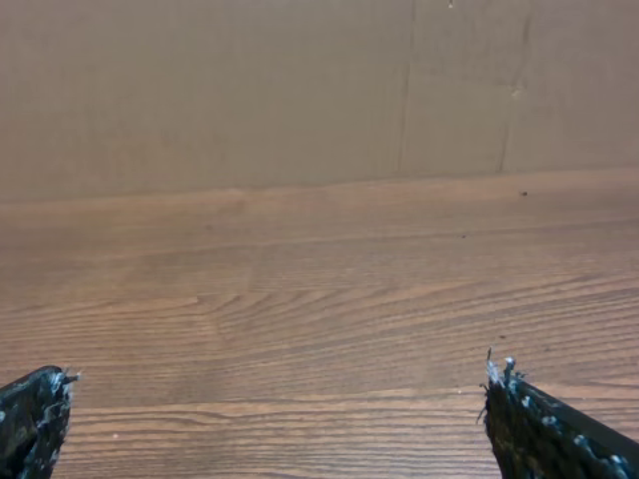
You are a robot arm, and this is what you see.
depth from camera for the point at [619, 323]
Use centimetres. about 36.3 centimetres
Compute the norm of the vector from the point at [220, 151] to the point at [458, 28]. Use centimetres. about 34.1 centimetres
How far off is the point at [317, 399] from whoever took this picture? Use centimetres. about 29.8 centimetres
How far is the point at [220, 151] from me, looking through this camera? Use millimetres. about 592 millimetres
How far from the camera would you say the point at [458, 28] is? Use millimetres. about 547 millimetres
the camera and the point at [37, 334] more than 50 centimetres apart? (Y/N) N
